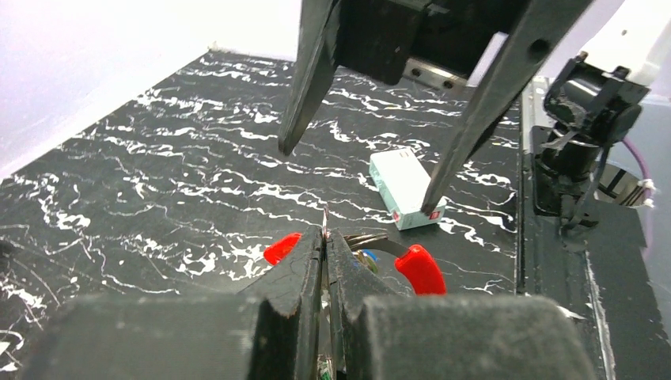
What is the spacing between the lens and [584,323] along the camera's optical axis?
0.321 metres

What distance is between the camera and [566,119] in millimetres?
398

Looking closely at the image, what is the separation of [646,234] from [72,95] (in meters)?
0.860

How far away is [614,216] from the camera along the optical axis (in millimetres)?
410

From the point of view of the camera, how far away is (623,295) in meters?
0.336

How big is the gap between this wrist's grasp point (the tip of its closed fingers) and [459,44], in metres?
0.121

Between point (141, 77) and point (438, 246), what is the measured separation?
665 millimetres

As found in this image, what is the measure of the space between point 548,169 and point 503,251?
156 millimetres

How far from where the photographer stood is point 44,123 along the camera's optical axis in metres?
0.553

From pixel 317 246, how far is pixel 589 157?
45.3 centimetres

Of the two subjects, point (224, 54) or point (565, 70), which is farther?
point (224, 54)

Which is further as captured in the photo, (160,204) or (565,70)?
(160,204)

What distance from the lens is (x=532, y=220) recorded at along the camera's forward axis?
1.355ft

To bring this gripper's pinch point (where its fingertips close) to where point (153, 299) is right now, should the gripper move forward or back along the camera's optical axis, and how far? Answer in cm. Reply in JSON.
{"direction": "back", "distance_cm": 11.6}

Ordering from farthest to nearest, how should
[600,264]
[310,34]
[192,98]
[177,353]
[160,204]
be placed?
[192,98] → [160,204] → [600,264] → [310,34] → [177,353]

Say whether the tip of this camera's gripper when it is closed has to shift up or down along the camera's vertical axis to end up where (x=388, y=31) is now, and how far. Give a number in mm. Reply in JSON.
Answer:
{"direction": "up", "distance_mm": 103}

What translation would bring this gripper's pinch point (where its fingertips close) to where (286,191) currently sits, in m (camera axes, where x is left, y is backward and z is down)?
(0.056, -0.313, -0.019)

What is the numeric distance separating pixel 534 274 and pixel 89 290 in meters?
0.474

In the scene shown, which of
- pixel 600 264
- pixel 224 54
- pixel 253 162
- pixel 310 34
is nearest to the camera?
pixel 310 34

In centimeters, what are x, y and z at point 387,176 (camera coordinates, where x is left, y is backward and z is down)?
(-7.3, -42.9, -2.0)

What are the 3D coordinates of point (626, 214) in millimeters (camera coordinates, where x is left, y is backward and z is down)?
(-363, -412, 26)

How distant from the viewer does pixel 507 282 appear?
0.353 m

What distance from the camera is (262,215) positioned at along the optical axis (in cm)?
43.1

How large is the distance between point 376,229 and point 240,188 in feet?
0.635

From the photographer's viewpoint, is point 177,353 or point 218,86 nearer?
point 177,353

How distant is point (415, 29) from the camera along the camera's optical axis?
0.570 feet

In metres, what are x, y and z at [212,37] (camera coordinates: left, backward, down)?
(0.293, -0.853, -0.390)
